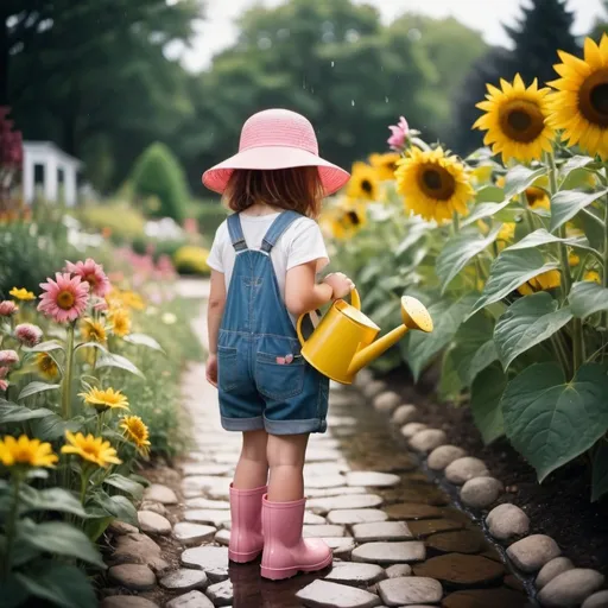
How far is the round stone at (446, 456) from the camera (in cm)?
353.9
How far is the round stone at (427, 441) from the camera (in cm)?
382.2
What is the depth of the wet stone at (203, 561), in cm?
262.3
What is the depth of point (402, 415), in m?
4.359
